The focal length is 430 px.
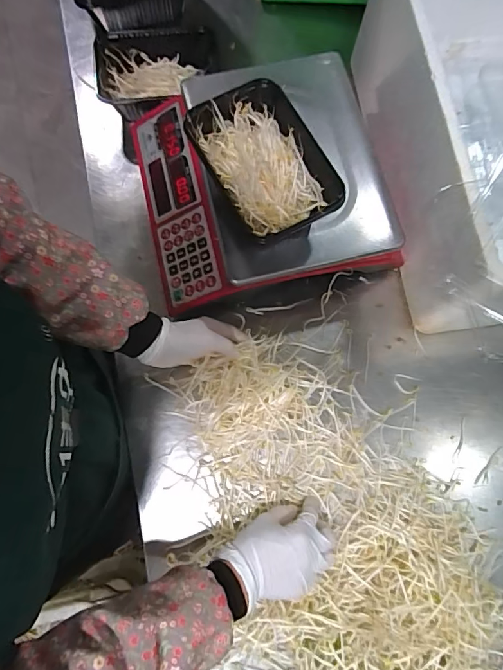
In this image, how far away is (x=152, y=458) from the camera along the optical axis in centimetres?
55.9

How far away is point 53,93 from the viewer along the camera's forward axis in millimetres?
1658

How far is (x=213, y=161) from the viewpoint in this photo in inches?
18.87

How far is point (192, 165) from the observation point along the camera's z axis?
57.1cm

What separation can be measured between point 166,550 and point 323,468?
21.9 cm

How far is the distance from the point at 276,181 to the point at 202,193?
12.6cm

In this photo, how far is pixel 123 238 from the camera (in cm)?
62.9

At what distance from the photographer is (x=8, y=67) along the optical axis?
5.536 feet

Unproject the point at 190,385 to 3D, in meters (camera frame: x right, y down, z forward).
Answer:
(-0.081, 0.067, 0.573)

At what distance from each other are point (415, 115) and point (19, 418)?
52.4 centimetres

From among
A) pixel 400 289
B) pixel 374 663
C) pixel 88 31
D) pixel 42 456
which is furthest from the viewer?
pixel 88 31

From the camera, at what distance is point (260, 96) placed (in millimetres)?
501

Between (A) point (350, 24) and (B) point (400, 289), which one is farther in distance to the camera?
(A) point (350, 24)

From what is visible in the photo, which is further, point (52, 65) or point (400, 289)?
point (52, 65)

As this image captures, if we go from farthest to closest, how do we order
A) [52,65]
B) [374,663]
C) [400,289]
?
[52,65] → [400,289] → [374,663]

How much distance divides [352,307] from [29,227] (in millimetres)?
417

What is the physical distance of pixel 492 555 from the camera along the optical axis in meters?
0.536

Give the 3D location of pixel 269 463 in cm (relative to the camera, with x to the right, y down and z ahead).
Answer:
(2.3, 16.4, 55.0)

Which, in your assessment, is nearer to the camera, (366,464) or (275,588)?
(275,588)

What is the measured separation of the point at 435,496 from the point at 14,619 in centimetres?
47.4

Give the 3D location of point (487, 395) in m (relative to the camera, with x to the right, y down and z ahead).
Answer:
(0.323, 0.083, 0.586)

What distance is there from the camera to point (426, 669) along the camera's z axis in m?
0.491

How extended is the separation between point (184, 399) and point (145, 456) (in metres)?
0.089
